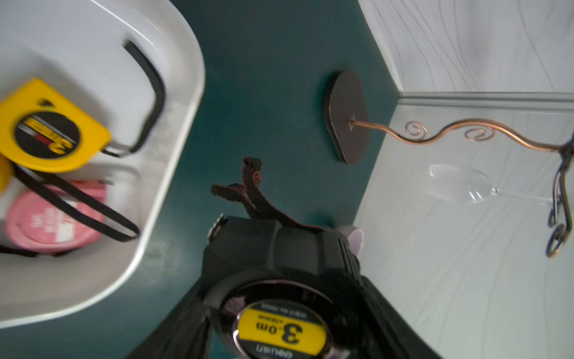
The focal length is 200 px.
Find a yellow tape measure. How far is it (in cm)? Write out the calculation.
Location: (279, 328)
Edge pixels: (237, 328), (326, 330)
Size in pixels = sqrt((326 - 237)**2 + (330 - 328)**2) = 89 px
Real size ~ 3.2 cm
Depth = focal length * real size / size in pixels = 200 * 3.2 / 89 = 7.2 cm
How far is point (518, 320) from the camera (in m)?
0.42
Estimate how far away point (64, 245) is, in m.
0.18
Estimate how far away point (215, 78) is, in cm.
24.9
